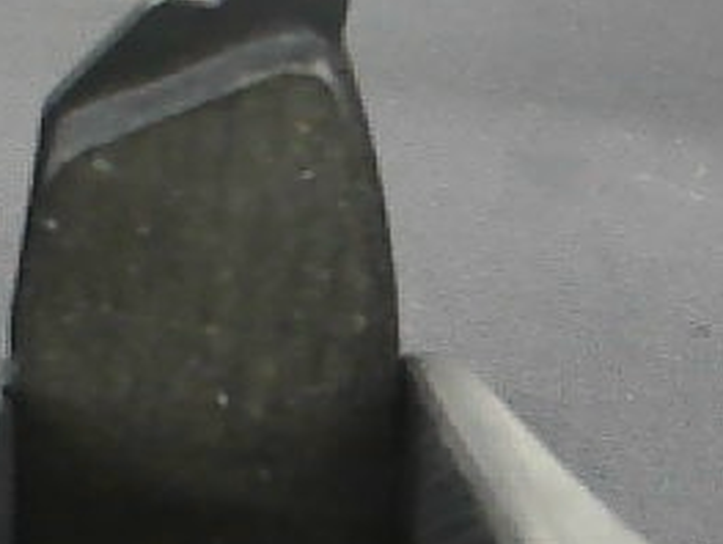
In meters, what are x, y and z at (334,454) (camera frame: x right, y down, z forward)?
(-0.003, 0.016, 0.123)

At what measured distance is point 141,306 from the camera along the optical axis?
11.8 centimetres

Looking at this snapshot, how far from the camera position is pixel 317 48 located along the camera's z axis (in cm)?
11.9

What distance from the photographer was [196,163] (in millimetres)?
117

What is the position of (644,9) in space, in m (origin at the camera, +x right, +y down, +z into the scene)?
(0.143, -0.134, 0.702)

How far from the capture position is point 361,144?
12.0 cm

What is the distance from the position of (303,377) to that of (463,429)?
2.0 centimetres

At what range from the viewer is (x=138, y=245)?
0.12m

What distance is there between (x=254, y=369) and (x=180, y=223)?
0.01m

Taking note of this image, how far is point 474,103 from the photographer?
0.62m

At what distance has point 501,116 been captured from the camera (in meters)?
0.61

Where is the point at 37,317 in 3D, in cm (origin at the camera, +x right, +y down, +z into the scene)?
(-2.8, 0.4, 11.7)

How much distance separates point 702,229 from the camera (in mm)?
566

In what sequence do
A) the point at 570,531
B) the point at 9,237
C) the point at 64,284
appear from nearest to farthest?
1. the point at 570,531
2. the point at 64,284
3. the point at 9,237

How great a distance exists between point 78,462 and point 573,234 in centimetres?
44.9

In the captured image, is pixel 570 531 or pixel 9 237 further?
pixel 9 237

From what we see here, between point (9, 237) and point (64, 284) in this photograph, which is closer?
point (64, 284)

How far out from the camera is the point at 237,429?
0.394 ft

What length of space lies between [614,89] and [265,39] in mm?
539

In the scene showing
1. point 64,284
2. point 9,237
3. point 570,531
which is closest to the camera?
point 570,531

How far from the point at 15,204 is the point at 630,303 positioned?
236 millimetres

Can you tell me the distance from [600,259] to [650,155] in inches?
3.18
